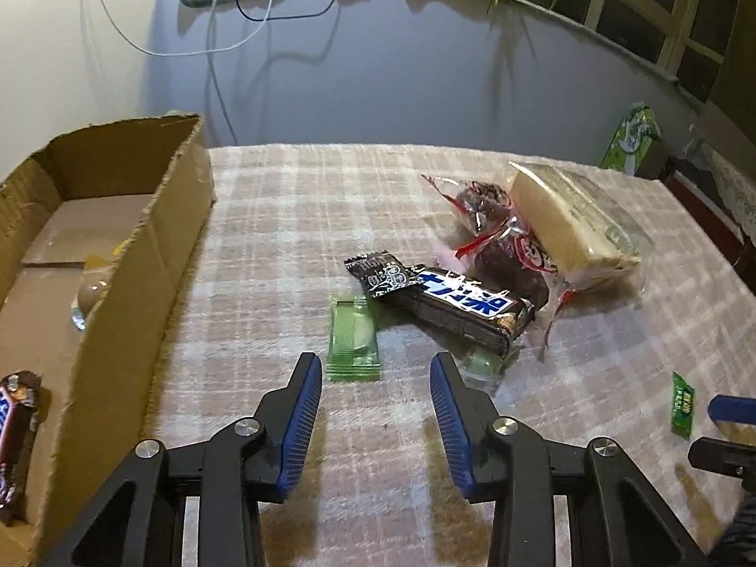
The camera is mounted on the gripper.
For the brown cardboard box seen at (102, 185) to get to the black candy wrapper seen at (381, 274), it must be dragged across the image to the right.
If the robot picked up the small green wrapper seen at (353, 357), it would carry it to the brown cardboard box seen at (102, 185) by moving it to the left in the frame.
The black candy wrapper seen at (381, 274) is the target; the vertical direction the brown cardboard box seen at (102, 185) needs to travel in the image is down.
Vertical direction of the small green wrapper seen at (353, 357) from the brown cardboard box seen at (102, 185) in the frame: down
